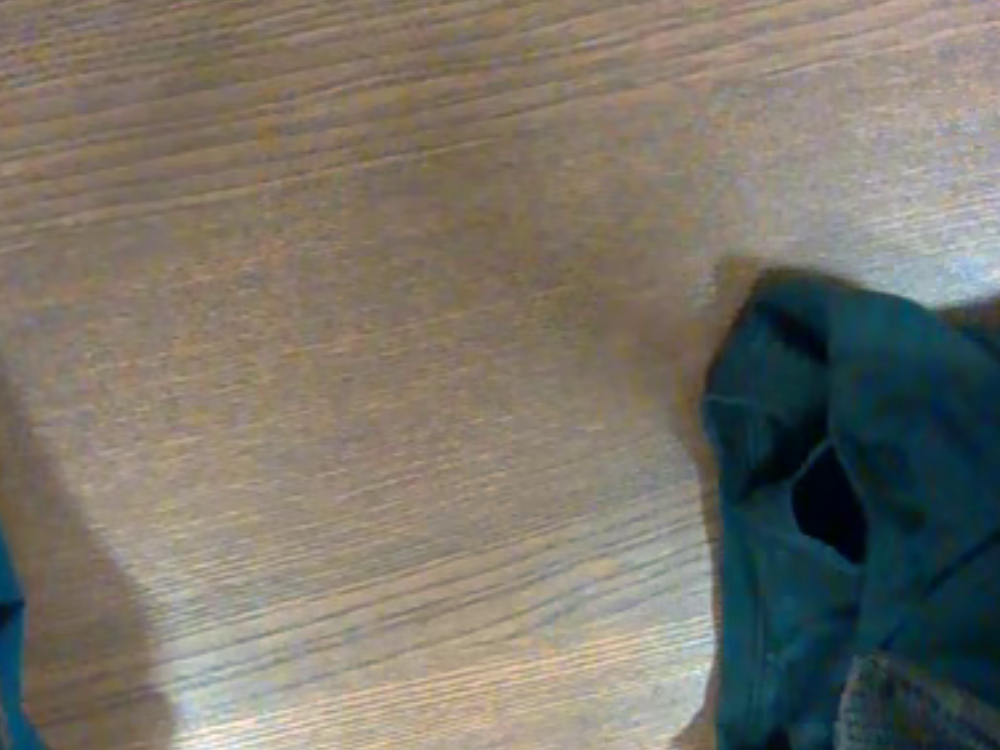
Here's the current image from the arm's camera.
Is the claim 'the shirt seen at (982, 502) is not on the right side of the photo' correct?
No.
If the camera were level and pointing due south, would the shirt seen at (982, 502) be toward the east or west?
West.
